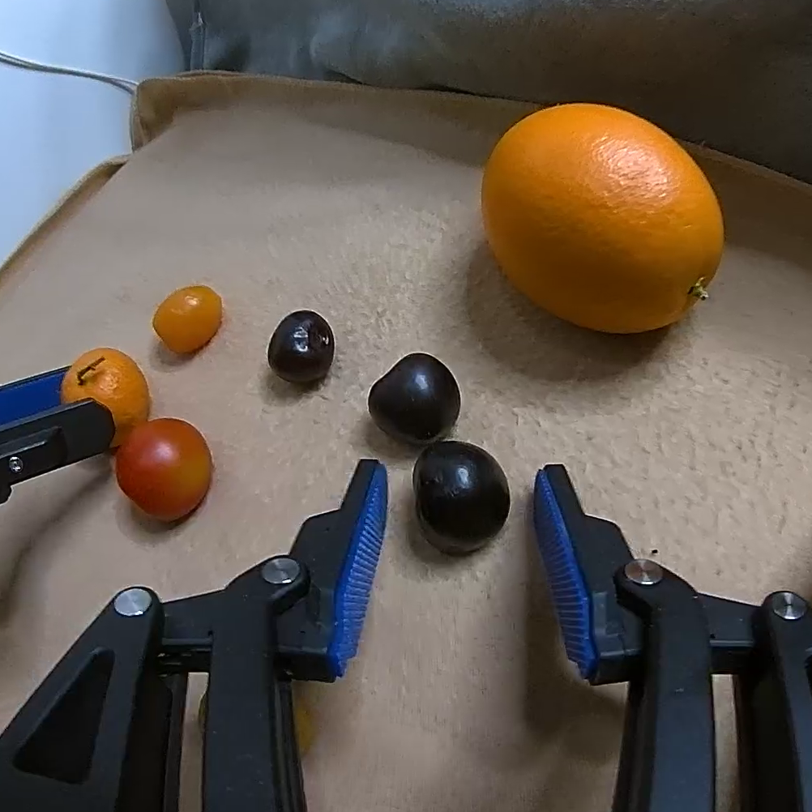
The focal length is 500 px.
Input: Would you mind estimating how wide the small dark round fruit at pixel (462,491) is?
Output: around 2.2 centimetres
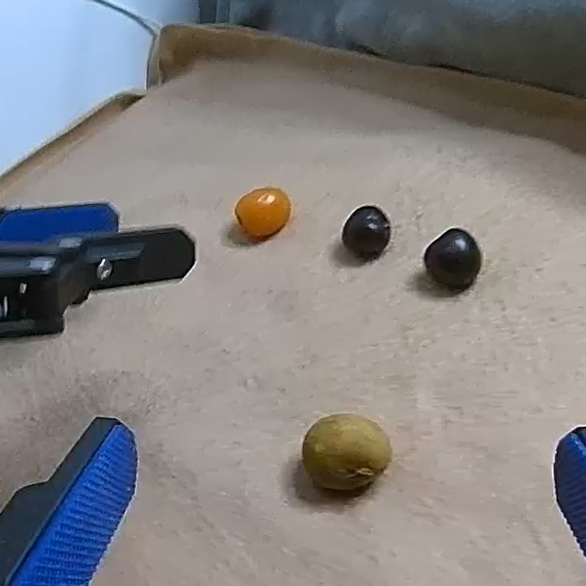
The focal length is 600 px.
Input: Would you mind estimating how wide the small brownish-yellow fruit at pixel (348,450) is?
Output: around 2.9 centimetres
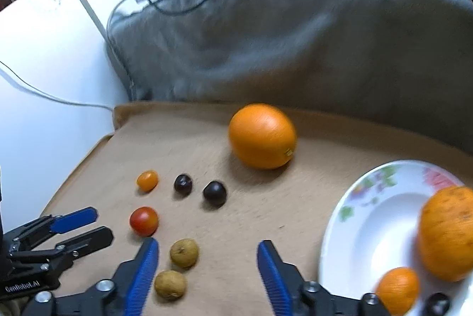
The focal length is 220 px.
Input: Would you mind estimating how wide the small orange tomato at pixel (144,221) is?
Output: around 3.2 centimetres
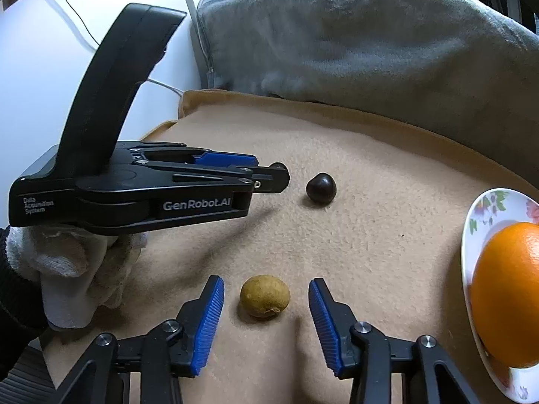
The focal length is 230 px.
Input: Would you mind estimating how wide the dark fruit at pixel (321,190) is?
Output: around 2.5 centimetres
